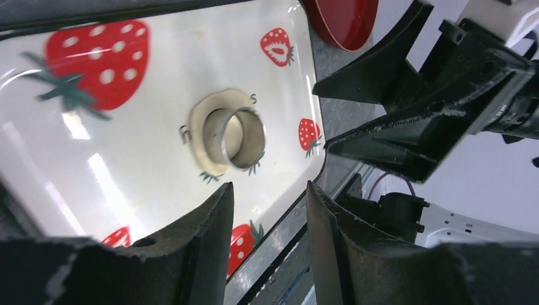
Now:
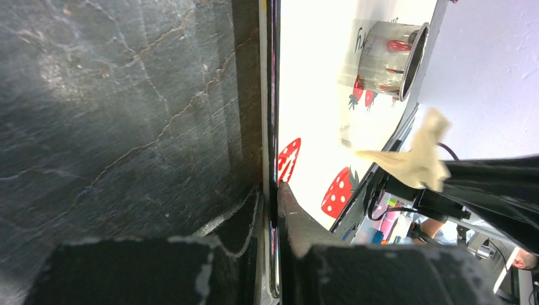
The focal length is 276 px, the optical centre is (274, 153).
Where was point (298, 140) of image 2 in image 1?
[127, 227]
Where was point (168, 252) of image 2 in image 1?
on the gripper
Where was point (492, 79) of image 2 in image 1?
hidden
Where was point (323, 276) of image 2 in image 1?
on the gripper
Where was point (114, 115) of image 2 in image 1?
out of view
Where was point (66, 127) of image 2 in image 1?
out of view
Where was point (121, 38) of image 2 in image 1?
out of view
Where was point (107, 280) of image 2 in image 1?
on the gripper
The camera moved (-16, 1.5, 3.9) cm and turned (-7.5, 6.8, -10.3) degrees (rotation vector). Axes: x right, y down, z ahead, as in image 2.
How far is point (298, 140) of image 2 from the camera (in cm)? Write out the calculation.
In image 1: (127, 227)
Lens distortion: small
Corrected for the turn = (127, 227) rotated by (7.5, -6.8, 10.3) degrees = (77, 162)
Parallax in x = 77 - 298 = -221 px
Pixels from centre = 77 - 274 = -197 px
Depth = (focal length × move right - pixels from centre × move ahead) / parallax = (276 × (-16) - (-197) × 3.9) / (-221) = (-4416 - (-768.3)) / (-221) = -3647.7 / (-221) = 16.5 cm
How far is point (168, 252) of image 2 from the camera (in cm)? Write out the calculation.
In image 1: it moves with the camera, so can't triangulate
Depth by eye ≈ 3.4 cm
